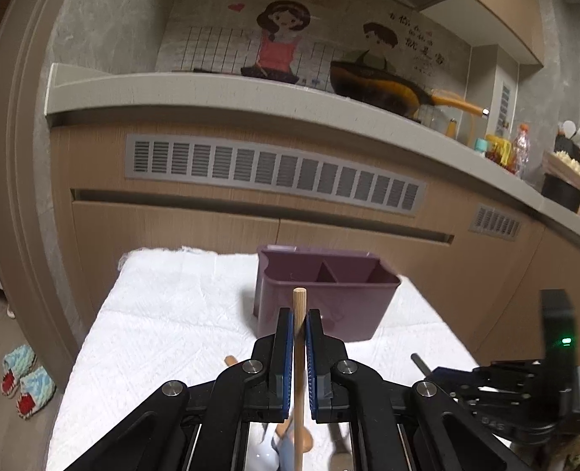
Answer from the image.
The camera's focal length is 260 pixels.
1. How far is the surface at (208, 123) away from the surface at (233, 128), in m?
0.044 meters
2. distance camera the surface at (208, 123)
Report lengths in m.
0.387 meters
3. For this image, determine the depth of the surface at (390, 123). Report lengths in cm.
40.4 centimeters
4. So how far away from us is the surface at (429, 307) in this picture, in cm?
46.0 centimeters
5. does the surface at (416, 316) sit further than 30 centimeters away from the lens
yes
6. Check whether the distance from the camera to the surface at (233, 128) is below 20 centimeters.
no
